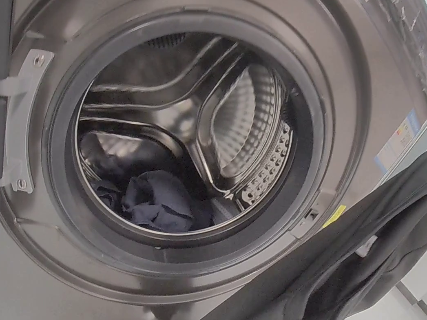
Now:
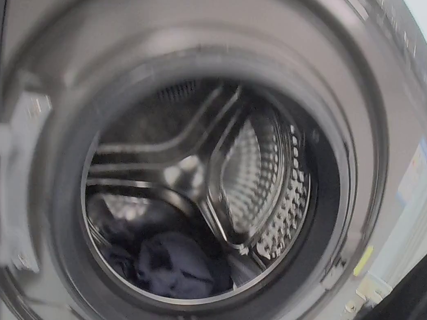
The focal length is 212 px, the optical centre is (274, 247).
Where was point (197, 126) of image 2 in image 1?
[194, 71]
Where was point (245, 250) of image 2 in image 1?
[230, 195]
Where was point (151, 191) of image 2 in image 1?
[144, 130]
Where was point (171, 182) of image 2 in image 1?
[163, 123]
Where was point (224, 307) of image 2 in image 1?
[197, 241]
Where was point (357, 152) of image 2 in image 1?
[336, 113]
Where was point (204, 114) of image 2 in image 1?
[201, 60]
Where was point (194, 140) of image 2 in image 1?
[190, 84]
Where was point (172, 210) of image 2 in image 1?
[162, 149]
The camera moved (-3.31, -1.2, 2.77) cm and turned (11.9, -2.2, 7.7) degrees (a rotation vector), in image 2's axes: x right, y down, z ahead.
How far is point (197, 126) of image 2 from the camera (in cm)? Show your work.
Same point in image 1: (194, 71)
Lens distortion: too large to triangulate
Depth ≈ 36.4 cm
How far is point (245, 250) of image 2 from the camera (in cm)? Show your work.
Same point in image 1: (230, 195)
Lens distortion: small
With the camera's turn undone = (230, 195) rotated by (-11.9, 2.2, -7.7) degrees = (236, 246)
Shift in x = 236 - 245 = -9 px, too small to triangulate
Depth ≈ 57.5 cm
